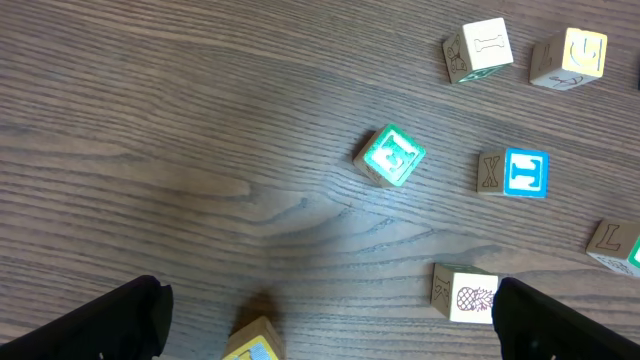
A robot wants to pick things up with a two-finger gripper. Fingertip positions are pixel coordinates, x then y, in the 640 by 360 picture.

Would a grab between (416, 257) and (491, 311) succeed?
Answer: Yes

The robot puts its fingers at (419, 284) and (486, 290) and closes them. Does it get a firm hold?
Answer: Yes

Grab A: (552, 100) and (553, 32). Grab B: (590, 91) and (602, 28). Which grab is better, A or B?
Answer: A

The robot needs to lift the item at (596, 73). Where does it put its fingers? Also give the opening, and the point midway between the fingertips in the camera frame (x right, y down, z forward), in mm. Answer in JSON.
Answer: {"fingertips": [[553, 113], [555, 21]], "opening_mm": 71, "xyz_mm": [176, -86, 242]}

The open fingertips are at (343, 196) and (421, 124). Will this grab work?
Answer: Yes

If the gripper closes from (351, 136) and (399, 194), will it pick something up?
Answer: Yes

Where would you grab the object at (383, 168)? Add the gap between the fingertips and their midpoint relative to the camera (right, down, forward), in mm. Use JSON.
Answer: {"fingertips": [[353, 132], [410, 185]], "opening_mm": 54, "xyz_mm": [42, -16, 224]}

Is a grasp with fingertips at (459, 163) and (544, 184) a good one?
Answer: Yes

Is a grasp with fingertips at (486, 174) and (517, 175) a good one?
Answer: No

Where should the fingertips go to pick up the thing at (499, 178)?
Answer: [[497, 127], [502, 222]]

